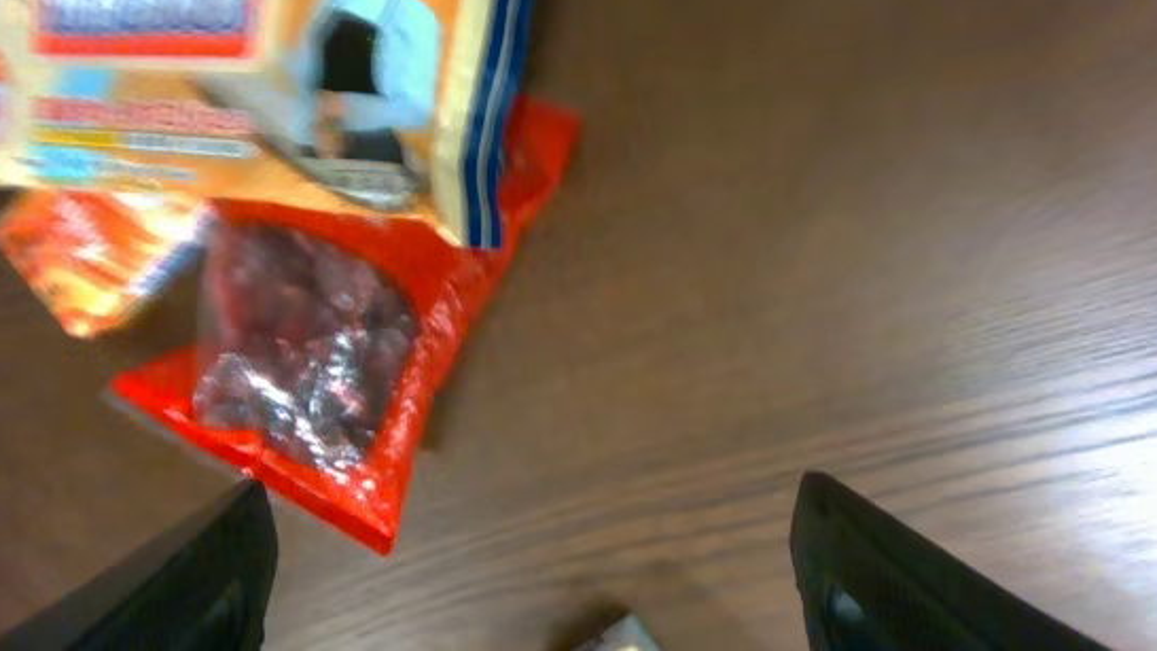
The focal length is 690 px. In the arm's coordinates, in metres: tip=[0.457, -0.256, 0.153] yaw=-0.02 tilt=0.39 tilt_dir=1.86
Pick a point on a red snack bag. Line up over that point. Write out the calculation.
Red snack bag: at (346, 293)
Spot straight below the gripper: (587, 326)
Error right in the image ≈ -0.078 m
Error up in the image ≈ 0.013 m
Image right, in the arm's axes = (cos(yaw), sin(yaw)) = (cos(-0.02), sin(-0.02)) = (1.000, -0.020)
Image up, in the arm's axes = (-sin(yaw), cos(yaw)) = (0.020, 1.000)
Move = error right · image right + error up · image up = -0.078 · (1.000, -0.020) + 0.013 · (0.020, 1.000) = (-0.078, 0.015) m
Goal = tip + move = (0.457, -0.256) + (-0.078, 0.015) = (0.379, -0.241) m
Length of the move = √((-0.078)² + 0.015²) = 0.079 m
Already lined up (within 0.02 m)? 0.079 ≥ 0.02, so no
